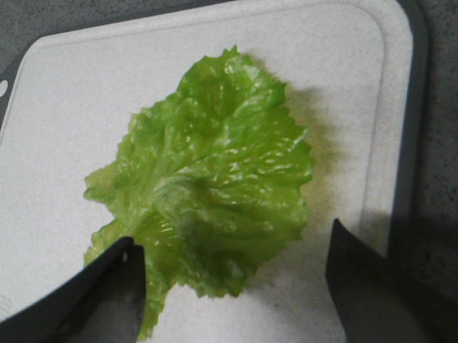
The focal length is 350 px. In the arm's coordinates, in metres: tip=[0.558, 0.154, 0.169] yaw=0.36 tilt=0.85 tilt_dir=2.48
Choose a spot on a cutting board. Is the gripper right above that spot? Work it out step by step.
Cutting board: at (340, 53)
Where the gripper would land: (282, 264)
Offset right in the image ≈ 0.036 m
Offset up in the image ≈ 0.087 m
Image right, in the arm's axes = (cos(yaw), sin(yaw)) = (cos(0.36), sin(0.36)) = (0.936, 0.352)
Image up, in the arm's axes = (-sin(yaw), cos(yaw)) = (-0.352, 0.936)
Move = offset right × image right + offset up × image up = 0.036 × (0.936, 0.352) + 0.087 × (-0.352, 0.936) = (0.003, 0.094) m
Goal = tip + move = (0.558, 0.154) + (0.003, 0.094) = (0.561, 0.248) m
Length of the move = √(0.003² + 0.094²) = 0.094 m
Lined up (within 0.02 m)? 0.094 ≥ 0.02, so no
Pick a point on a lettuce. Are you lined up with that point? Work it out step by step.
Lettuce: at (210, 168)
Where the gripper would land: (282, 264)
Offset right in the image ≈ -0.020 m
Offset up in the image ≈ 0.040 m
Image right, in the arm's axes = (cos(yaw), sin(yaw)) = (cos(0.36), sin(0.36)) = (0.936, 0.352)
Image up, in the arm's axes = (-sin(yaw), cos(yaw)) = (-0.352, 0.936)
Move = offset right × image right + offset up × image up = -0.020 × (0.936, 0.352) + 0.040 × (-0.352, 0.936) = (-0.033, 0.030) m
Goal = tip + move = (0.558, 0.154) + (-0.033, 0.030) = (0.525, 0.184) m
Length of the move = √((-0.033)² + 0.030²) = 0.045 m
Lined up (within 0.02 m)? 0.045 ≥ 0.02, so no
